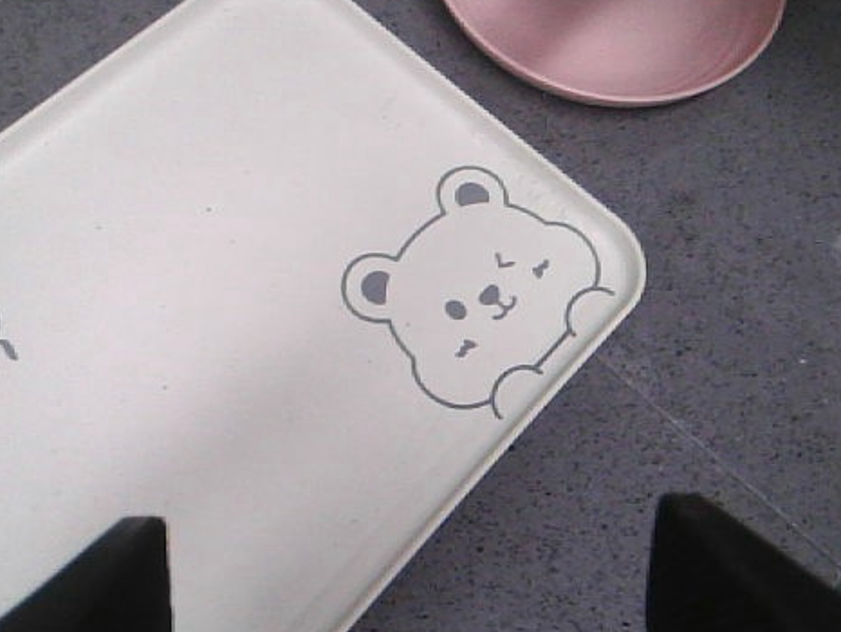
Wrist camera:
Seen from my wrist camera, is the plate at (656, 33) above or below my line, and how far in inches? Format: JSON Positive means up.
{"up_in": 1.8}

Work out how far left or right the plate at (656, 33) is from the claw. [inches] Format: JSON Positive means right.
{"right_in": 5.7}

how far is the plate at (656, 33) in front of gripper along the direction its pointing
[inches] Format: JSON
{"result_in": 16.3}

